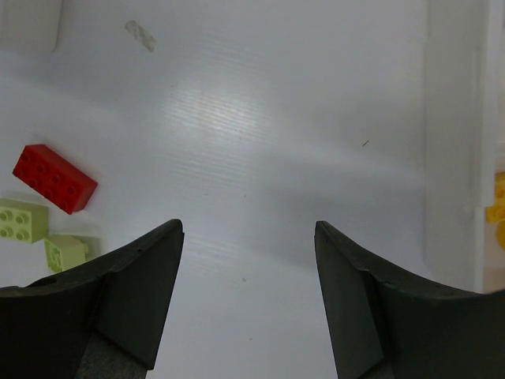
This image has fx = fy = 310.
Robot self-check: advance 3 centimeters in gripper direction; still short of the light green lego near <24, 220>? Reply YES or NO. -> YES
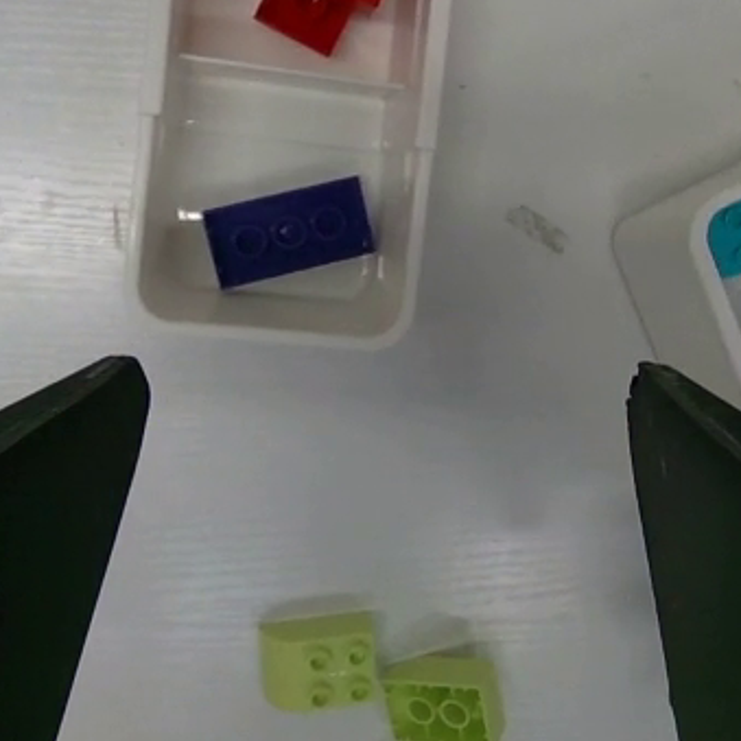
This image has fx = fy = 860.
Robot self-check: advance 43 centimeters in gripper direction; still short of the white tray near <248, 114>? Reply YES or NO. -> NO
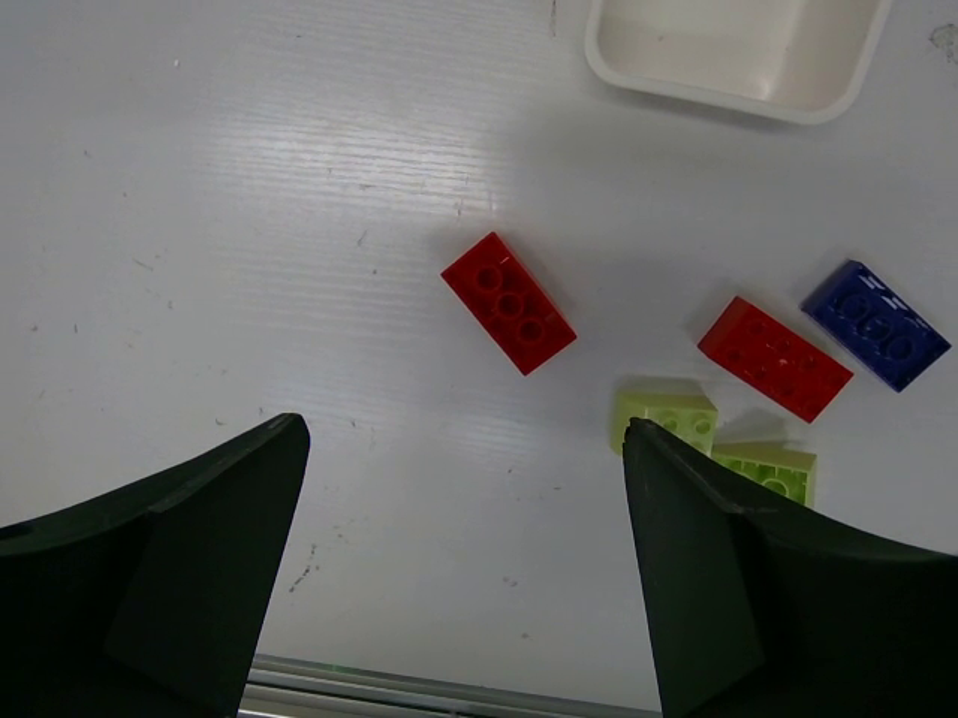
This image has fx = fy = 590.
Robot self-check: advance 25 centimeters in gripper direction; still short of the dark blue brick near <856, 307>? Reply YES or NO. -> NO
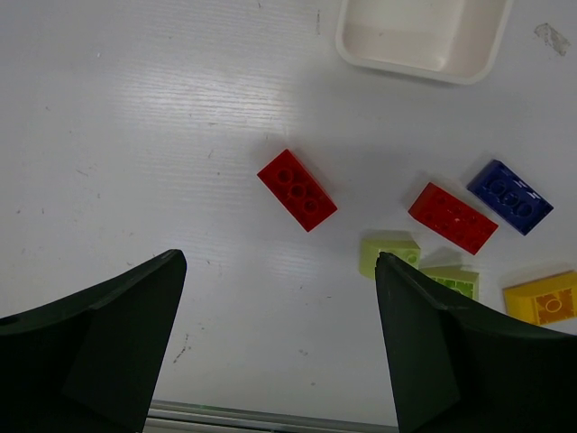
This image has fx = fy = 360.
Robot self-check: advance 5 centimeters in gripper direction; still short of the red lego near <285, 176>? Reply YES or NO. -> YES
